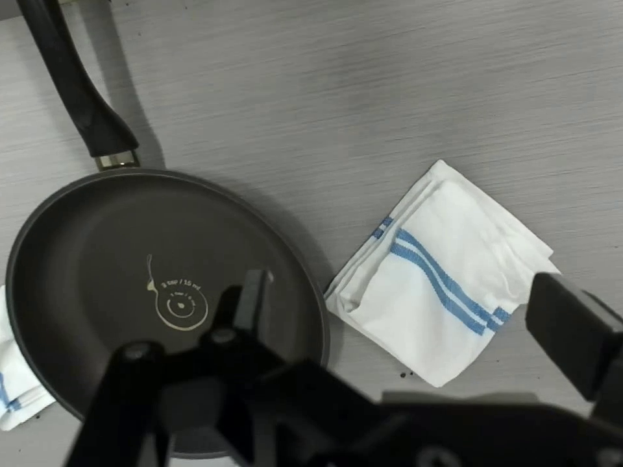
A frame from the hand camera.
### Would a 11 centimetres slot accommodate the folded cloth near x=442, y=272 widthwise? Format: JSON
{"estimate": false}

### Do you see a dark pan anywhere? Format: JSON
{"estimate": true}

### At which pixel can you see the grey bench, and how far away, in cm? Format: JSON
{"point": [541, 97], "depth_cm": 39}

